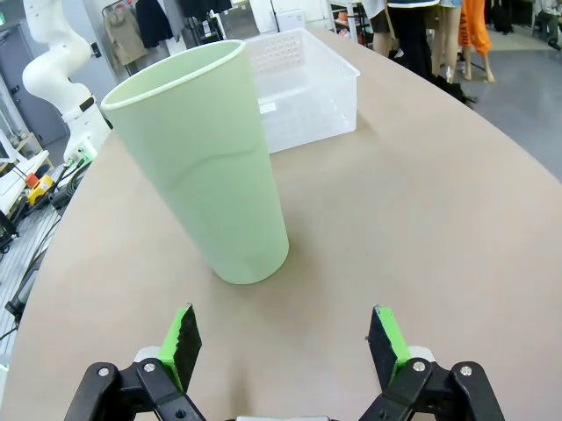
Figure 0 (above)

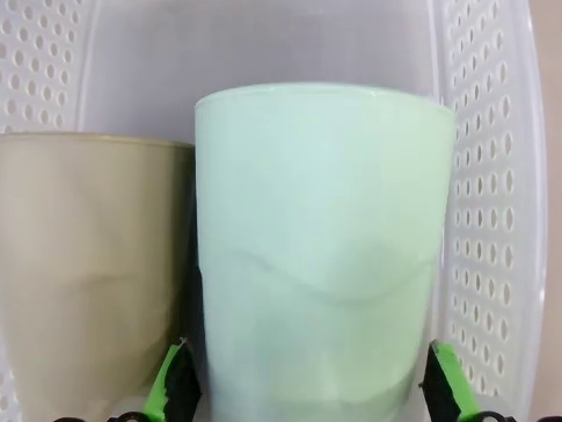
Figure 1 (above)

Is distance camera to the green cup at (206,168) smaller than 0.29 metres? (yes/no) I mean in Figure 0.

yes

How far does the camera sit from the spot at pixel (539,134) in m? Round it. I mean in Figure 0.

about 1.57 metres

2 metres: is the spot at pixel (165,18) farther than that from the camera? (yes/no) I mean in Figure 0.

yes

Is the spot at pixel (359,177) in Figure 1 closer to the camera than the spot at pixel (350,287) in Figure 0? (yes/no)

yes

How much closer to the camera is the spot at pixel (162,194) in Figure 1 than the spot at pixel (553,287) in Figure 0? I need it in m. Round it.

0.03 metres

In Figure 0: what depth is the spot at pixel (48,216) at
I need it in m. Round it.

about 0.73 metres

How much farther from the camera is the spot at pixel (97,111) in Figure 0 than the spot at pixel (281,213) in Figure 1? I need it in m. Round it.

0.70 metres

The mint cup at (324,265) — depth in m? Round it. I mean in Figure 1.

about 0.10 metres

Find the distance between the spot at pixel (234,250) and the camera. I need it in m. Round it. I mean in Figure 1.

about 0.11 metres

